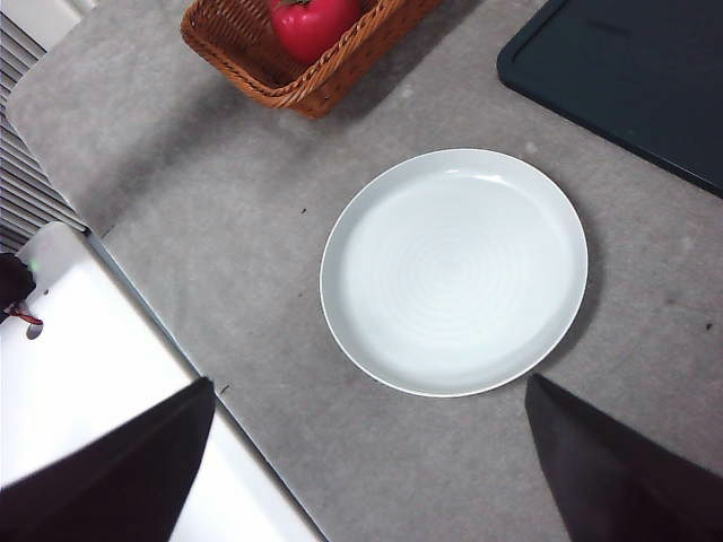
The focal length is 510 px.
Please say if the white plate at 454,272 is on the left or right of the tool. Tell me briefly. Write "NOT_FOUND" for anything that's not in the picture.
Looks like right.

